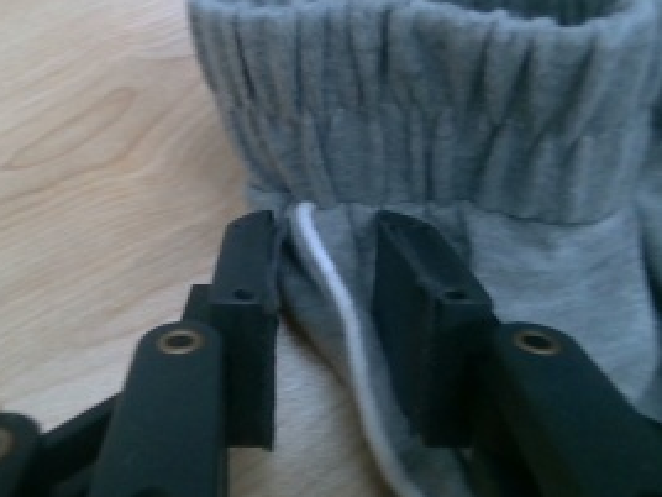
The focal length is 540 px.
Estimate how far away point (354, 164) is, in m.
0.095
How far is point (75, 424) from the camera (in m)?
0.067
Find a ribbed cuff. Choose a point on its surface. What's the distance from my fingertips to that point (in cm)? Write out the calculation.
Where the fingertips would meet: at (318, 262), depth ≈ 11.4 cm
Ribbed cuff: at (433, 63), depth ≈ 8.4 cm
Ahead = object depth − fingertip depth = 8.4 − 11.4 = -3.0 cm
Right of the fingertips ≈ 1.6 cm
Down from the fingertips ≈ -3.3 cm
Total distance = √(ahead² + right² + down²) = √((-3.0)² + 1.6² + (-3.3)²) = 4.7 cm
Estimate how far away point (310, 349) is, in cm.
9.5
